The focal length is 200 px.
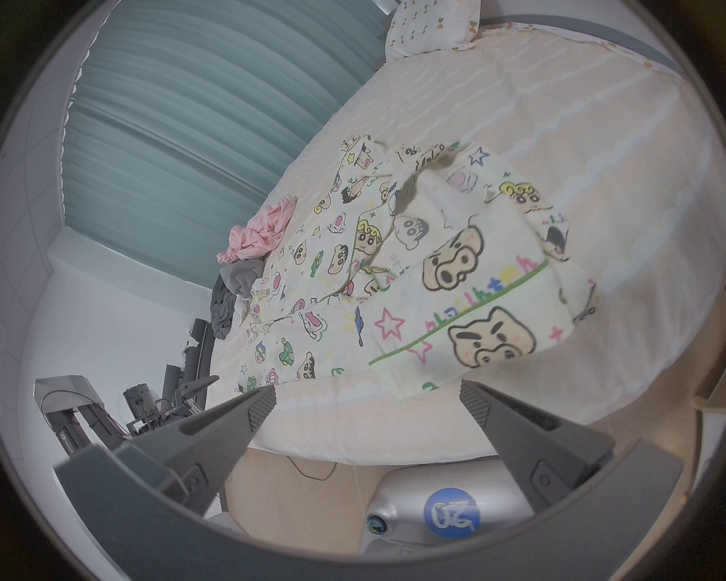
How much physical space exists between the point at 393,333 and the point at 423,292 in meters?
0.043

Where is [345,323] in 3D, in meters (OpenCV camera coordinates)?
(-0.018, 0.037, 0.213)

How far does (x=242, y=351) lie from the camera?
50.4cm

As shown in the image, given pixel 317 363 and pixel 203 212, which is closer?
pixel 317 363

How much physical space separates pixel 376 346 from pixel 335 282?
0.124 metres

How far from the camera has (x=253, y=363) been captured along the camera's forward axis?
1.211 ft

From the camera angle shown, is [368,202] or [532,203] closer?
[532,203]

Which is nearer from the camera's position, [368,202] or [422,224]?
[422,224]

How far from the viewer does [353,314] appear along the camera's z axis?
20.5cm

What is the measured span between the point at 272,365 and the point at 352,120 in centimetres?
77.8

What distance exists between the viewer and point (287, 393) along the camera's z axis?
10.69 inches

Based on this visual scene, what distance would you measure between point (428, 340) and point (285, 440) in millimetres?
290

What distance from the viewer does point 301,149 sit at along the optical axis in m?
1.287

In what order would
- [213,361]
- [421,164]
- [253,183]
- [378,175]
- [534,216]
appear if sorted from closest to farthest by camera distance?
[534,216] → [421,164] → [378,175] → [213,361] → [253,183]

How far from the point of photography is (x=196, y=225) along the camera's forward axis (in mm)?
1499

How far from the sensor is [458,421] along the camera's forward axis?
0.122 metres

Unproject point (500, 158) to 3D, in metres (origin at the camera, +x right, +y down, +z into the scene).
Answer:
(0.140, -0.134, 0.149)

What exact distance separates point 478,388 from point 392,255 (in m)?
0.170

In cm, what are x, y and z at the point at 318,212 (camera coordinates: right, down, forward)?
(-8.7, -15.8, 37.2)

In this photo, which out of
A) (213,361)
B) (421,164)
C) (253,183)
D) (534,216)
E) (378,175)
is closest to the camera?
(534,216)

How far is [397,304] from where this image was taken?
16.3cm

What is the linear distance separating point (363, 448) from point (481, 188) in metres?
0.285

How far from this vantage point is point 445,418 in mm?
129
